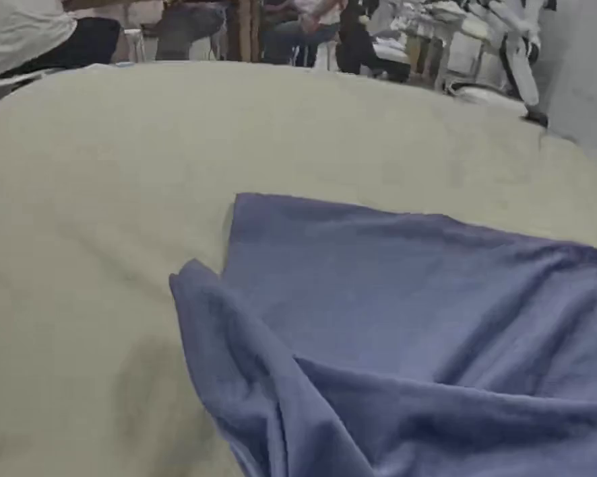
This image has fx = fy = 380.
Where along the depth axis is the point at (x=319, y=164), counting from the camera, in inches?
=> Looks like 17.5 in.
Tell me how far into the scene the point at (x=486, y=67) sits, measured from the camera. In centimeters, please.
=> I'd estimate 381.2 cm.
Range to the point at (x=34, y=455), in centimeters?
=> 13.4 cm.
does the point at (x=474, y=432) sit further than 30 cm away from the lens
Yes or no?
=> No
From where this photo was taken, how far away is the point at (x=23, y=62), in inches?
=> Around 44.2 in.
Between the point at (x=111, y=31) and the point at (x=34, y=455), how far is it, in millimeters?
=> Straight line: 1835 mm.
